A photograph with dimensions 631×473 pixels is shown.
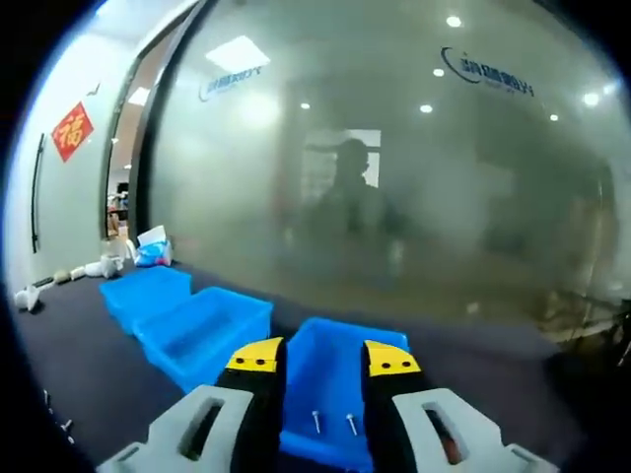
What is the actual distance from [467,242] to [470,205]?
65 mm

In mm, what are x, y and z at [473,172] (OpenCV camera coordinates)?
(254, -120, 279)

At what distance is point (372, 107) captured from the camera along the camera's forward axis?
311 mm

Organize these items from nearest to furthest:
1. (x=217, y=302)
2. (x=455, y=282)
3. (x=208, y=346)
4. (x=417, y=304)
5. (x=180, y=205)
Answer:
(x=208, y=346)
(x=217, y=302)
(x=455, y=282)
(x=417, y=304)
(x=180, y=205)

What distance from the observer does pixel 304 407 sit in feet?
0.51

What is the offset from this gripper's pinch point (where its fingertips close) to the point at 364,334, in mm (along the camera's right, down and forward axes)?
(33, 51, 95)

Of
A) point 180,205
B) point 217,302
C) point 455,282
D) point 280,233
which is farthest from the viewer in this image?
point 180,205

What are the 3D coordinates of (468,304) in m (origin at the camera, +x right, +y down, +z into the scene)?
(0.270, 0.115, 0.316)

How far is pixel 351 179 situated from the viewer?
1.139ft

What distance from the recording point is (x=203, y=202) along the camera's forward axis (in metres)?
0.46

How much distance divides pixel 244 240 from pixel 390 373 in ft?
1.40

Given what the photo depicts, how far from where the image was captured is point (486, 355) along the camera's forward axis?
0.690 feet

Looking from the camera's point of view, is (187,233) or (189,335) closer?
(189,335)

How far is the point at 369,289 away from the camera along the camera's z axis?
370 millimetres

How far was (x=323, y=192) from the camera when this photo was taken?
366 mm

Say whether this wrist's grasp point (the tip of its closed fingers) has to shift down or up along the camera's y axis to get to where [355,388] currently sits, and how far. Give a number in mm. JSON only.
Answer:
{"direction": "down", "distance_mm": 102}

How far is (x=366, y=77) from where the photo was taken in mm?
299

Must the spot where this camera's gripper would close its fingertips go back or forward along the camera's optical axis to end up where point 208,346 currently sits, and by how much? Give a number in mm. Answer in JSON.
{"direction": "forward", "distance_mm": 91}

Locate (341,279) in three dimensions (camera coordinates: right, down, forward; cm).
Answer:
(2.9, 6.8, 38.3)

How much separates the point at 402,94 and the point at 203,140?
0.48 meters

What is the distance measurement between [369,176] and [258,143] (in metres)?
0.24

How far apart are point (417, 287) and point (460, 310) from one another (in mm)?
108

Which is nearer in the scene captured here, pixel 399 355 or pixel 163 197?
pixel 399 355

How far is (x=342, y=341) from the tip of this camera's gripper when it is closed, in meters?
0.12

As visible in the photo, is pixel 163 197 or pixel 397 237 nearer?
pixel 397 237

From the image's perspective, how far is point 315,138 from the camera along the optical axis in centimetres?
35.2

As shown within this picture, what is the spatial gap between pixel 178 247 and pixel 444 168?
70.4cm
